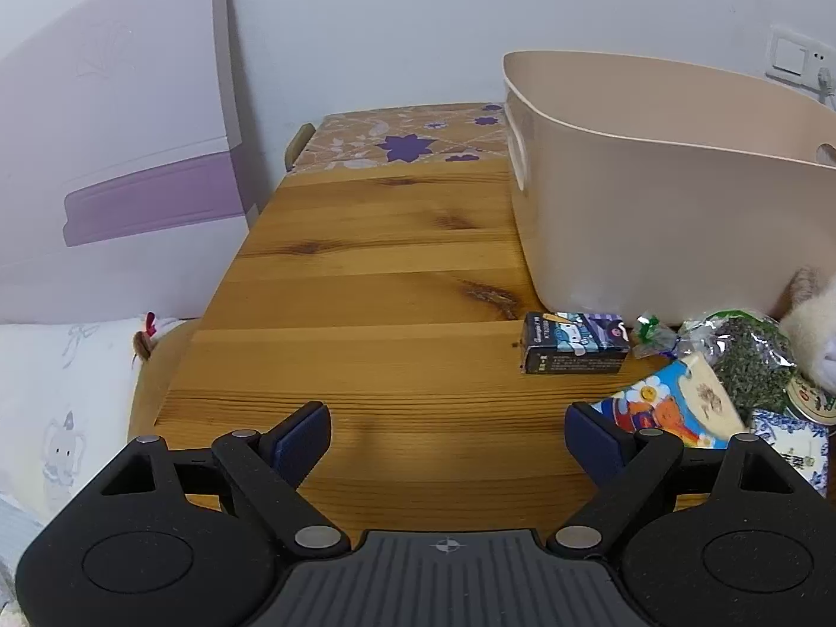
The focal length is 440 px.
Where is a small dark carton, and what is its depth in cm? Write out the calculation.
Position in the image: (560, 344)
Edge pixels: (575, 313), (575, 373)
Size in the image = 373 - 313 = 60 px
Actual size ≈ 3.0 cm
Distance = focal length * actual size / size in the image = 440 * 3.0 / 60 = 22.0 cm
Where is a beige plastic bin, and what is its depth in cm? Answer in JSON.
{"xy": [672, 191], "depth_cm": 16.4}
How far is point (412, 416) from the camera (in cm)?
20.8
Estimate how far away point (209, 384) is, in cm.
22.5
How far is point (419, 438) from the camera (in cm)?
19.8
